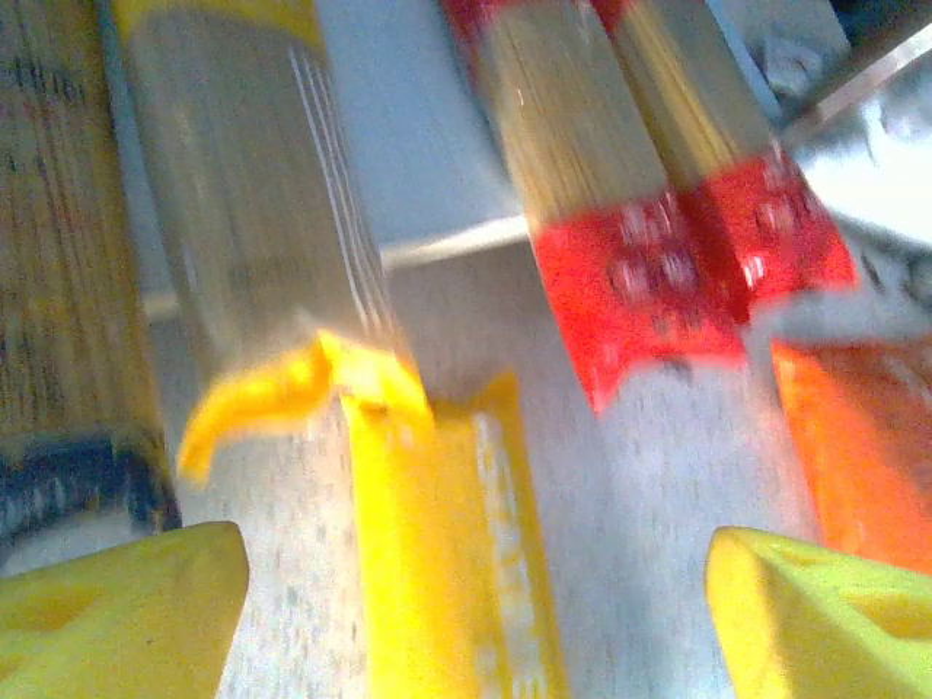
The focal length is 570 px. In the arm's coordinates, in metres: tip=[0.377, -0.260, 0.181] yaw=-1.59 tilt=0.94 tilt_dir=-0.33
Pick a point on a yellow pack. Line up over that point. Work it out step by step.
Yellow pack: at (460, 625)
Where the gripper would land: (323, 574)
Offset right in the image ≈ 0.050 m
Offset up in the image ≈ -0.018 m
Image right, in the arm's axes = (cos(yaw), sin(yaw)) = (cos(-1.59), sin(-1.59)) = (-0.019, -1.000)
Image up, in the arm's axes = (-sin(yaw), cos(yaw)) = (1.000, -0.019)
Move = offset right * image right + offset up * image up = 0.050 * (-0.019, -1.000) + (-0.018) * (1.000, -0.019) = (-0.019, -0.050) m
Goal = tip + move = (0.377, -0.260) + (-0.019, -0.050) = (0.358, -0.310) m
Length of the move = sqrt((-0.019)^2 + (-0.050)^2) = 0.053 m
Lined up already (within 0.02 m)? 0.053 >= 0.02, so no
